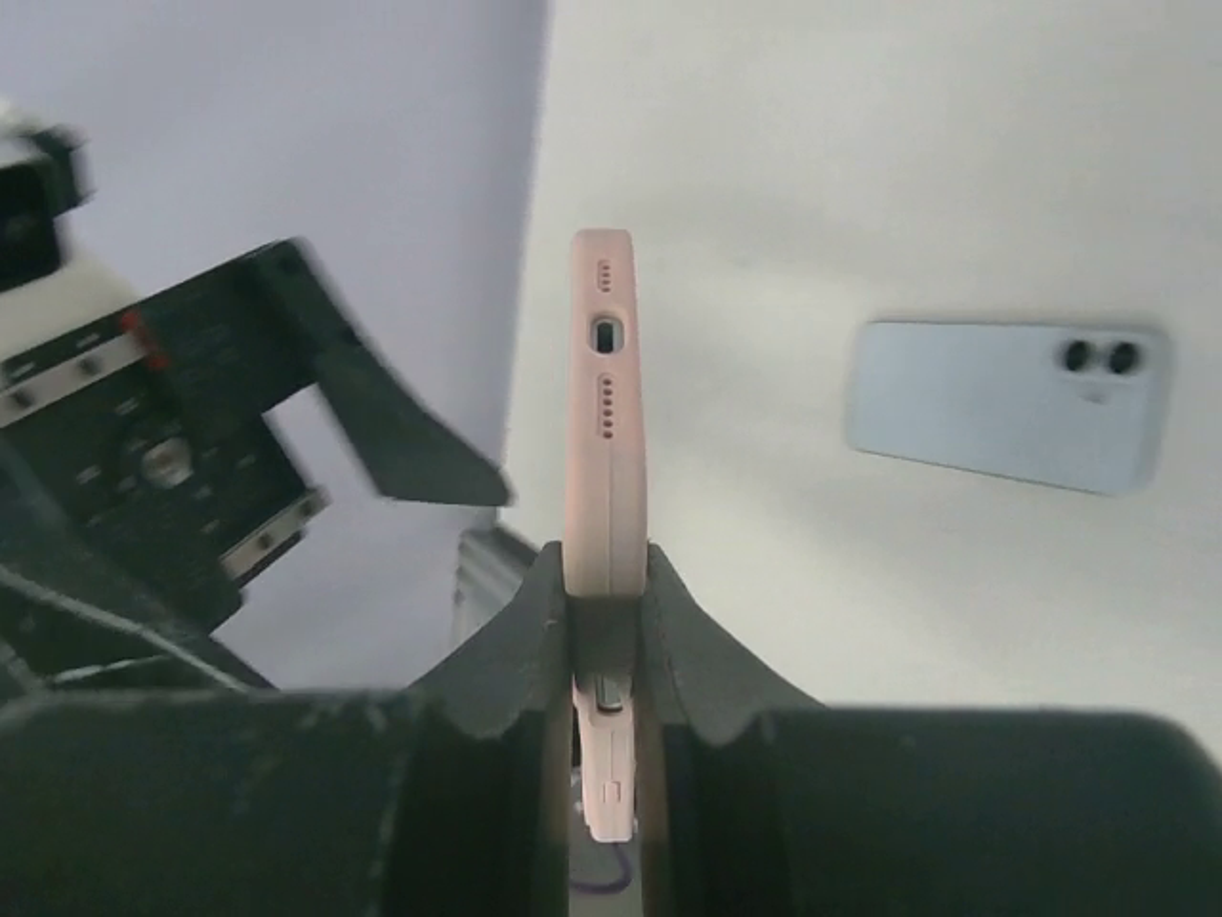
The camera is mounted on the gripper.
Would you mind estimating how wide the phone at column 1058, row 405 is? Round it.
0.07 metres.
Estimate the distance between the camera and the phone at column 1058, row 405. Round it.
0.32 metres.
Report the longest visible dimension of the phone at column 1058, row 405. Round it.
0.15 metres.
